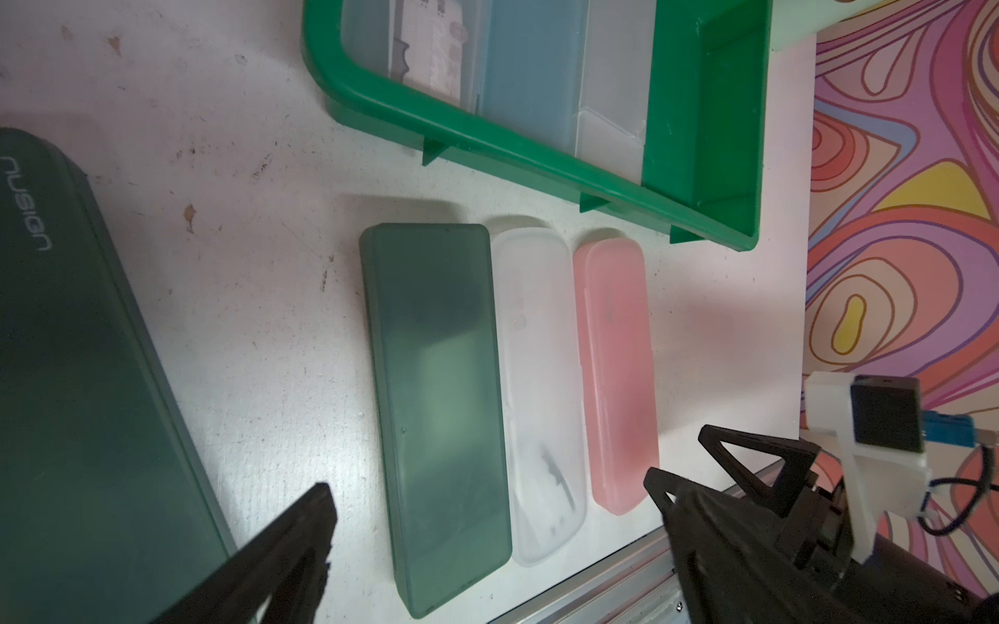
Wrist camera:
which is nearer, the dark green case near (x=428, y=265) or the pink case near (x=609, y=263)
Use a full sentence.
Of the dark green case near (x=428, y=265) and the pink case near (x=609, y=263), the camera is closer to the dark green case.

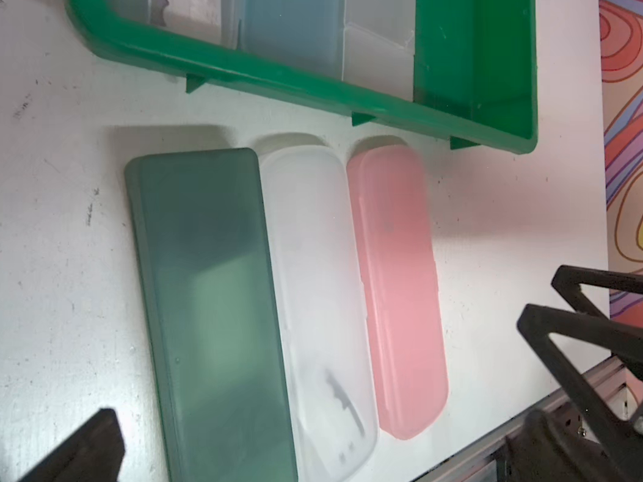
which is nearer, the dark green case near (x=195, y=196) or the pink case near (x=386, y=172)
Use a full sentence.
Of the dark green case near (x=195, y=196) and the pink case near (x=386, y=172), the camera is closer to the dark green case.

